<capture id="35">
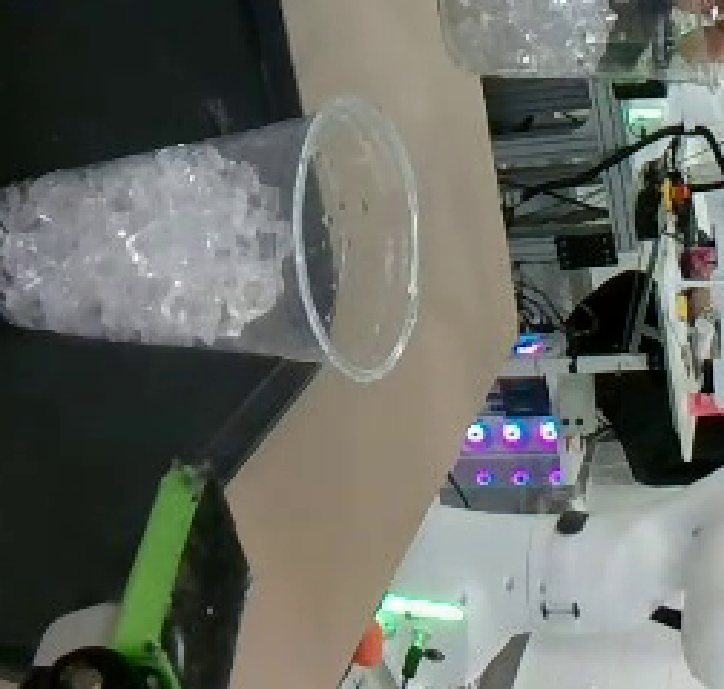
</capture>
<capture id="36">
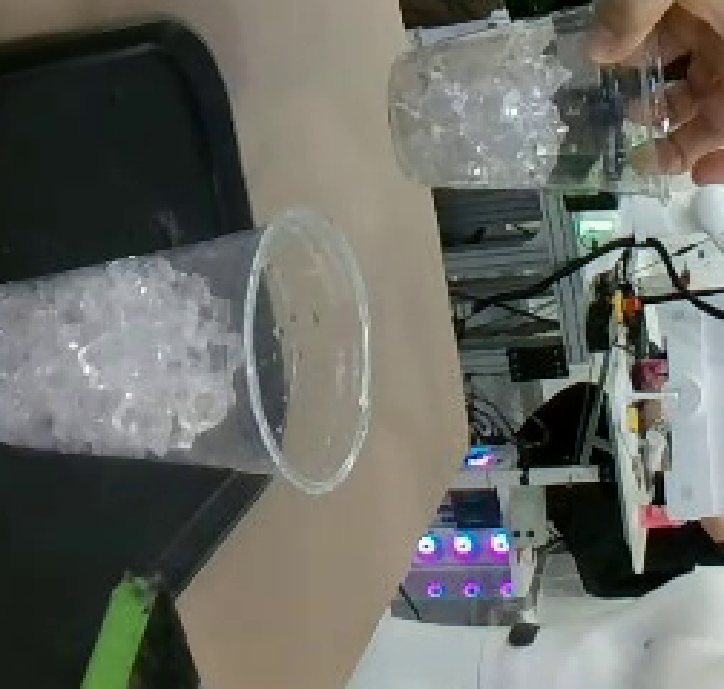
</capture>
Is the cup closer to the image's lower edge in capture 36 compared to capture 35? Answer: yes
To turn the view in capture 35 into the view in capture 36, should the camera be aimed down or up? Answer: up
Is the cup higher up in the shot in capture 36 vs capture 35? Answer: no
